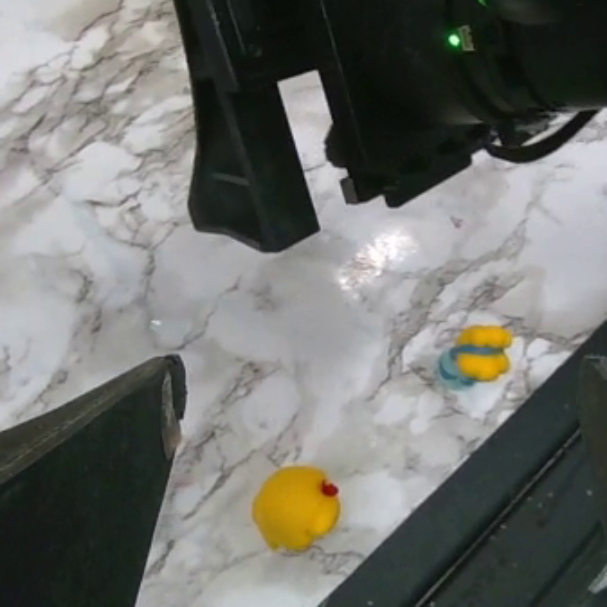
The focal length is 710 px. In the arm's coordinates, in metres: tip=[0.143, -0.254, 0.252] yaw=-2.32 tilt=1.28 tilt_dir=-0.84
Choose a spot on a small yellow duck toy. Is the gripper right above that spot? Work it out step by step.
Small yellow duck toy: pixel (298, 503)
Where the gripper would land: (282, 486)
Offset right in the picture ~ 0.007 m
Offset up in the picture ~ -0.007 m
Picture right, in the arm's axes = (cos(yaw), sin(yaw)) = (cos(-2.32), sin(-2.32)) = (-0.681, -0.732)
Picture up, in the arm's axes = (-sin(yaw), cos(yaw)) = (0.732, -0.681)
Move = offset right * picture right + offset up * picture up = 0.007 * (-0.681, -0.732) + (-0.007) * (0.732, -0.681) = (-0.010, 0.000) m
New position = tip + move = (0.143, -0.254) + (-0.010, 0.000) = (0.133, -0.254) m
Length of the move = sqrt((-0.010)**2 + 0.000**2) = 0.010 m
Lined up (within 0.02 m)? 0.010 < 0.02, so yes
